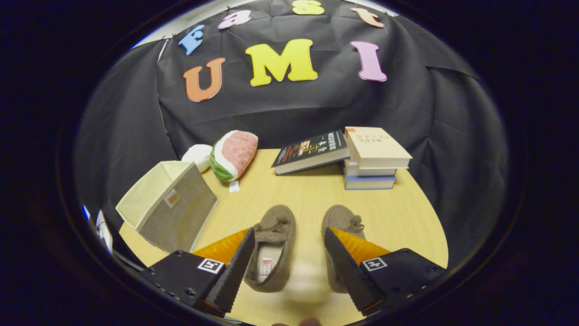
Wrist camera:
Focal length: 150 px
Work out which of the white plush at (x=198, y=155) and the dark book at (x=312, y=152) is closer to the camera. the dark book
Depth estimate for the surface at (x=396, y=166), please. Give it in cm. 33.6 cm
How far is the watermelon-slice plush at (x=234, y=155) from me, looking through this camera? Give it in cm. 48.2 cm
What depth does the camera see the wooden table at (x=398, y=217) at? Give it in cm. 27.4 cm
